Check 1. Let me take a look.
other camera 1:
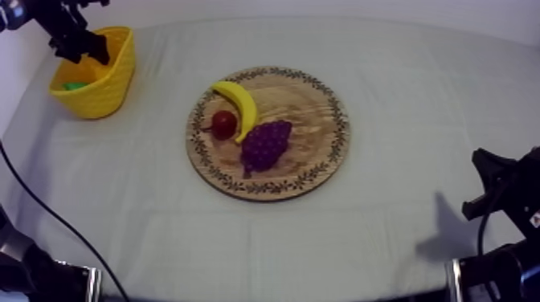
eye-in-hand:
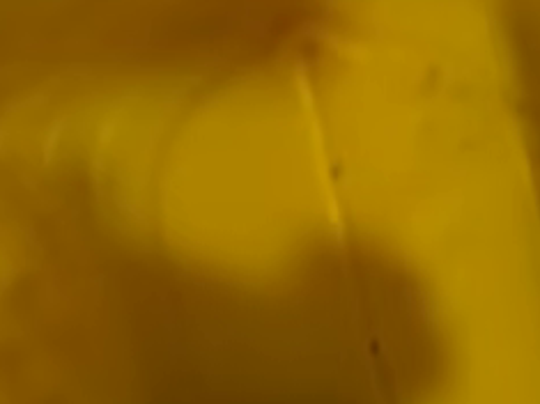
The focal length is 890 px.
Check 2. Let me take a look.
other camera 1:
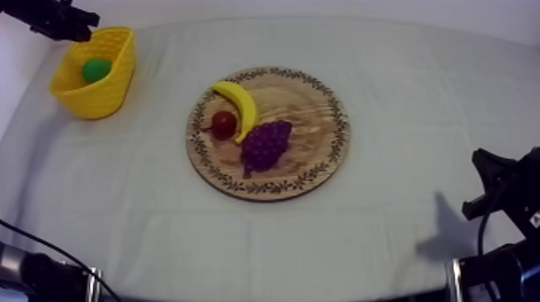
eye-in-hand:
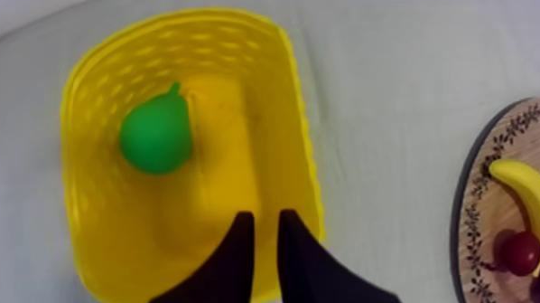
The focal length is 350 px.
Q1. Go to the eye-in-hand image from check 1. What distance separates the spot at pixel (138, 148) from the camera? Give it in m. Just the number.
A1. 0.214

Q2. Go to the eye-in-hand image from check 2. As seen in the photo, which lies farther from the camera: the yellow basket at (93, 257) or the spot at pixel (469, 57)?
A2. spot at pixel (469, 57)

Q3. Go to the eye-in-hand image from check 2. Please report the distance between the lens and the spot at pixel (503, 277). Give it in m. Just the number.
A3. 0.316

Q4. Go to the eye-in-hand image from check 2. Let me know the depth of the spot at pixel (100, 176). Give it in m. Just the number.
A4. 0.287

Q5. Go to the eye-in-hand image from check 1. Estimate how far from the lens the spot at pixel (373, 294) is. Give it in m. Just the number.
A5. 0.218

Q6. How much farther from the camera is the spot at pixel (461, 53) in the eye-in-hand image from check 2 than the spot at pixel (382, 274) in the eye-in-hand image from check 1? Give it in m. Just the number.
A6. 0.152

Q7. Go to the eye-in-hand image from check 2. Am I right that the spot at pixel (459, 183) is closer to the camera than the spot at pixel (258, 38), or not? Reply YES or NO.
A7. NO

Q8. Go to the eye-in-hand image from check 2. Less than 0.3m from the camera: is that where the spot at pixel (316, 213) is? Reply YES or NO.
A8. YES

